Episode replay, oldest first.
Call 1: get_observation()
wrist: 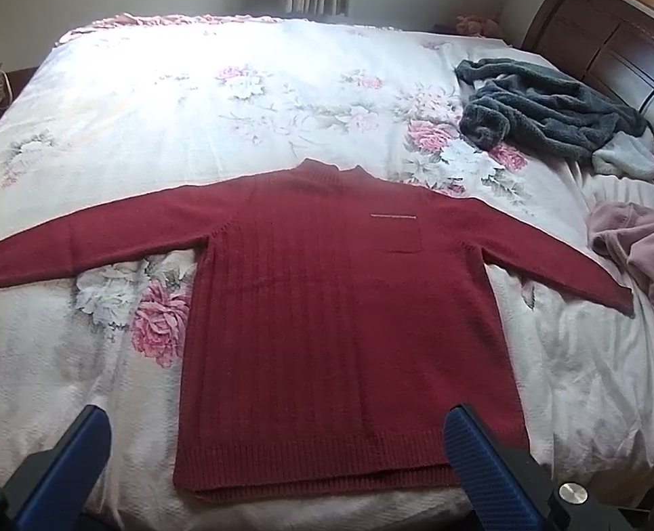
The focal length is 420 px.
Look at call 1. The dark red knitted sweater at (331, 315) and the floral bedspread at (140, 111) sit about 0.725 m from each other.
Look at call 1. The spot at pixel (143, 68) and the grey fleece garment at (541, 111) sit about 1.159 m from each other.
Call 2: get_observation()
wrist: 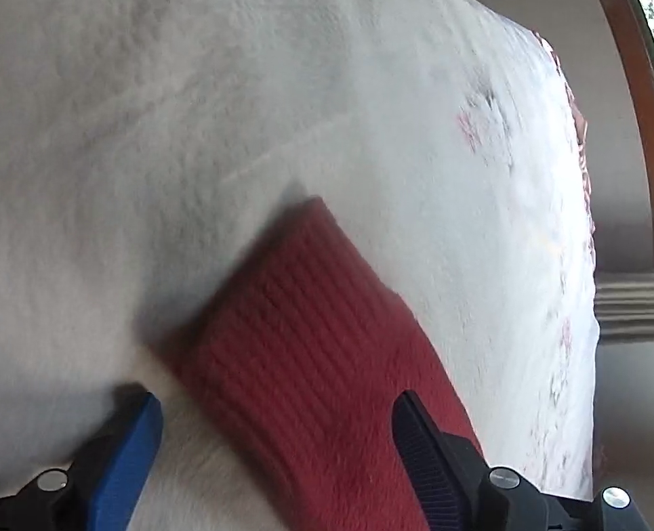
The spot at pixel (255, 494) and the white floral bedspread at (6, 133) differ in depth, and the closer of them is the white floral bedspread at (6, 133).
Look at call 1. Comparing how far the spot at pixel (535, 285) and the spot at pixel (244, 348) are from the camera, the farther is the spot at pixel (535, 285).
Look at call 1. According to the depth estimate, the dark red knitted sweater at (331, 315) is 0.581 m from the camera.
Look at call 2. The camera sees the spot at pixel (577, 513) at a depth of 0.066 m.
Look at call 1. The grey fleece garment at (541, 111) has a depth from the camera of 1.013 m.
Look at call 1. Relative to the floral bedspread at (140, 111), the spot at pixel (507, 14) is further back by 0.973 m.
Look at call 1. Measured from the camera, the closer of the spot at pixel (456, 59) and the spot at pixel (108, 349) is the spot at pixel (108, 349).
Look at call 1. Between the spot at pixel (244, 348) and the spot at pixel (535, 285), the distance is 0.525 m.
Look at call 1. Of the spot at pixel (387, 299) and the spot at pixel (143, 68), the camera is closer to the spot at pixel (387, 299).
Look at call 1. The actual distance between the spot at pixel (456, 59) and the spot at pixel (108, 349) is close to 1.479 m.
